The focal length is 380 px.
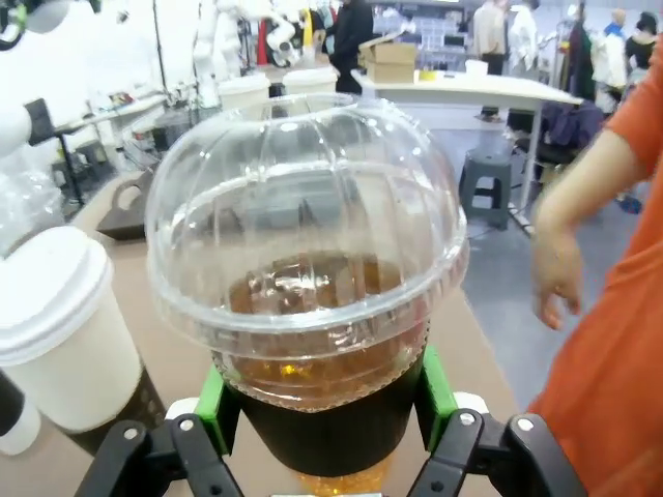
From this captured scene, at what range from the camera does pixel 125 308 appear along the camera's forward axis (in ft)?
1.225

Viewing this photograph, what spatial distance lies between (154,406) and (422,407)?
167mm

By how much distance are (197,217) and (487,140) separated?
408.2cm

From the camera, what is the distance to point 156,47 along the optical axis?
6.655 ft

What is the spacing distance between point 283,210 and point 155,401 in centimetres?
18.8

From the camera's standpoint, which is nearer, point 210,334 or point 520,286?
point 210,334

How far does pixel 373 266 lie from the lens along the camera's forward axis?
0.079m

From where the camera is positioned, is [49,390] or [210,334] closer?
[210,334]

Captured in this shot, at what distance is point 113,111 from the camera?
6.066 ft

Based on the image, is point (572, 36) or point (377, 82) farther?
point (572, 36)

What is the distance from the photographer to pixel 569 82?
3.682 meters

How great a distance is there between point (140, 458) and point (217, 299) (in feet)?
0.174

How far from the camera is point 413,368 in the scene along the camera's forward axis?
105 millimetres

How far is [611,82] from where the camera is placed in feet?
8.380

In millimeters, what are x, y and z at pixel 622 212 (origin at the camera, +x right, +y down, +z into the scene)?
(2244, -359, 2287)

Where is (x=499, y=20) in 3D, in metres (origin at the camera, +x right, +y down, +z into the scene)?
(2.175, -3.111, 3.848)

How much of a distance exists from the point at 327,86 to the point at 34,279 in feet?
1.731

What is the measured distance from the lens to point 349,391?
0.306 feet

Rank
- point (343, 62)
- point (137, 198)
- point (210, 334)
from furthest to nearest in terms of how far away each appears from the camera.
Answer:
point (343, 62) > point (137, 198) > point (210, 334)

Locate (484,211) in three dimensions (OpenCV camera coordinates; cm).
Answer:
(93.1, -29.1, 217.3)

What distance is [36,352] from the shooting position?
0.378 feet

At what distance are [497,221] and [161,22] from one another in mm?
2559

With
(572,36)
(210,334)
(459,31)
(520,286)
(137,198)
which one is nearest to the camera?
(210,334)
